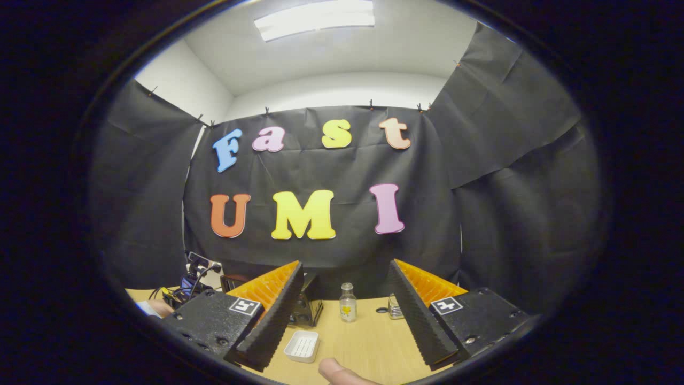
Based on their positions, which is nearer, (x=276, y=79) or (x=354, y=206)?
(x=354, y=206)

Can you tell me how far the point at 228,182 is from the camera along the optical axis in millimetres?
924

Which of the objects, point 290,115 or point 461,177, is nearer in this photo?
point 461,177

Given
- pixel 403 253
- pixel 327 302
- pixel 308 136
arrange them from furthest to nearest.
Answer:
pixel 308 136 → pixel 403 253 → pixel 327 302

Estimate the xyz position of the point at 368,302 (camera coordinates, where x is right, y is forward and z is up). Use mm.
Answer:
(124, 682, -587)

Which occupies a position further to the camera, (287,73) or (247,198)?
(287,73)

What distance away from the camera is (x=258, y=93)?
1640 mm

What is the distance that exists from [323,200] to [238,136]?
83.6 centimetres

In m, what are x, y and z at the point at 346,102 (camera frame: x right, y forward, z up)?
(0.023, 1.164, 0.842)

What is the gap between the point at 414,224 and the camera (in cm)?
89.0

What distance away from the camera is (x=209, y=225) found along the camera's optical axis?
79.7 centimetres

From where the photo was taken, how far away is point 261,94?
1.62m

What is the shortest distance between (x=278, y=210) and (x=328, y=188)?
1.047 feet

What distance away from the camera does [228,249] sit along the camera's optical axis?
785mm

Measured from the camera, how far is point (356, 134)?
104.9 cm

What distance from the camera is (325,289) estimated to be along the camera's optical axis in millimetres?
793

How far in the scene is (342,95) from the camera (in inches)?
59.79

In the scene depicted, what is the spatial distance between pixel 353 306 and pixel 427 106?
1.58 meters

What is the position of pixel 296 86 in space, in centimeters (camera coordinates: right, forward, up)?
(-56.5, 162.9, 152.3)

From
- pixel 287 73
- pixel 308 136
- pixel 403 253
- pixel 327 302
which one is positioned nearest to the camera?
pixel 327 302

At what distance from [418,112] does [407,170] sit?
632 millimetres

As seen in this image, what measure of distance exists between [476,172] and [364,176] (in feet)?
2.05

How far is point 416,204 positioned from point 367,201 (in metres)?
0.29
